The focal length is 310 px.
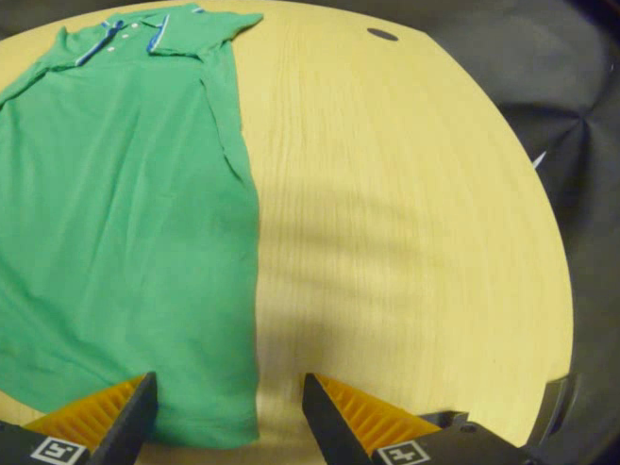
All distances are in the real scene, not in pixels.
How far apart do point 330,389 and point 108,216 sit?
6.52 inches

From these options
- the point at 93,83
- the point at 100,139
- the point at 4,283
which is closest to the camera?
the point at 4,283

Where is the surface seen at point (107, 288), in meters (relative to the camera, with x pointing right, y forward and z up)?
(-0.107, 0.133, -0.034)

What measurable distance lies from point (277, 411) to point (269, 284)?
7.9 cm

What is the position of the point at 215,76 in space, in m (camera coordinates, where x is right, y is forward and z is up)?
(-0.077, 0.240, 0.168)

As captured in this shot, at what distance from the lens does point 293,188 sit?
19.5 cm

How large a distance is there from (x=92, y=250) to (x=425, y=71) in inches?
17.93

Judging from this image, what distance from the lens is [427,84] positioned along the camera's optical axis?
1.069 ft

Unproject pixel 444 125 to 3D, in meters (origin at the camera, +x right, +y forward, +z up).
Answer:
(0.147, 0.278, 0.125)

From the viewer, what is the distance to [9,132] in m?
0.16

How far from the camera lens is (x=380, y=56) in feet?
1.12

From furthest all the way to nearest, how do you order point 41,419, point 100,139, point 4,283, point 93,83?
1. point 93,83
2. point 100,139
3. point 4,283
4. point 41,419

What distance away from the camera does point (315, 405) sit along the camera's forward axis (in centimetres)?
12.2

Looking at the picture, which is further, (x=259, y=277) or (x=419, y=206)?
(x=419, y=206)

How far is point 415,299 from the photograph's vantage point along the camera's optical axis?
17.7 centimetres

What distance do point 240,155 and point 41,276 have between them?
15.7 centimetres

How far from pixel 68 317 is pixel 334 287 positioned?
0.497 ft

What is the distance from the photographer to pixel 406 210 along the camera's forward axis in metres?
0.21

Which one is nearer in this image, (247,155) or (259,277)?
(259,277)

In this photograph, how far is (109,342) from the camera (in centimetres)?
12.0

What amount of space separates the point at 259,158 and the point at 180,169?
0.176ft

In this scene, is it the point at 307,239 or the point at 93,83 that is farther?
the point at 93,83

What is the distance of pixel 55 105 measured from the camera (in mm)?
188
